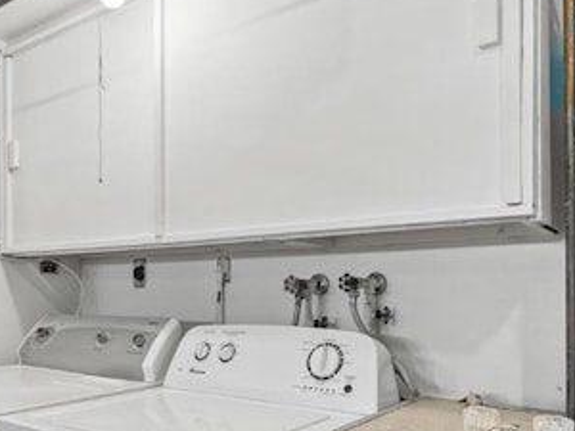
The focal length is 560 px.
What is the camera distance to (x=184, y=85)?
1.80m

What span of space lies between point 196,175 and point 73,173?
636 millimetres

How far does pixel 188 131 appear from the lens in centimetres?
178

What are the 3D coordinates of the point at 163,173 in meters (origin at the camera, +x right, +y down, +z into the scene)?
(-0.41, -0.13, 1.83)

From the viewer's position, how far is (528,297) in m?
1.57

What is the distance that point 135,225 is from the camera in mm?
1893

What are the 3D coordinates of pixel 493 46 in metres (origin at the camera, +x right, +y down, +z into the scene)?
(0.44, -0.35, 1.30)

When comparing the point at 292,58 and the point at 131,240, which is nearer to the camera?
the point at 292,58

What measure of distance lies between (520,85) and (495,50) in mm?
98

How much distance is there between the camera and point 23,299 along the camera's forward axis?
7.91 feet

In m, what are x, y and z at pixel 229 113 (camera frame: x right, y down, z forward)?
(-0.18, -0.29, 1.69)

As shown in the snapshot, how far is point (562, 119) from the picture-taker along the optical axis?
4.67 feet

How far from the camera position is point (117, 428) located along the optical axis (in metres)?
1.25

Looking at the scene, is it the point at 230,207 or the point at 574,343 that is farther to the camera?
the point at 230,207

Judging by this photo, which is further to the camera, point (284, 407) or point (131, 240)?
point (131, 240)

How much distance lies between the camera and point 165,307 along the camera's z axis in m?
2.28

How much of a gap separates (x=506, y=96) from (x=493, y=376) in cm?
78

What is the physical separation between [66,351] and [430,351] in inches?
53.5

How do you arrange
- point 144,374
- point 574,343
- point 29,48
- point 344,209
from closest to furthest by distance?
point 574,343 < point 344,209 < point 144,374 < point 29,48

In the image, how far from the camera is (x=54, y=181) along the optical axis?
2166 millimetres

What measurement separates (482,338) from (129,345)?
1.15 metres

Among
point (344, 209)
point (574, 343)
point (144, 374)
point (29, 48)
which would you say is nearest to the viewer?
point (574, 343)

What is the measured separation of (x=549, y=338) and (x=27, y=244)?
6.29 ft
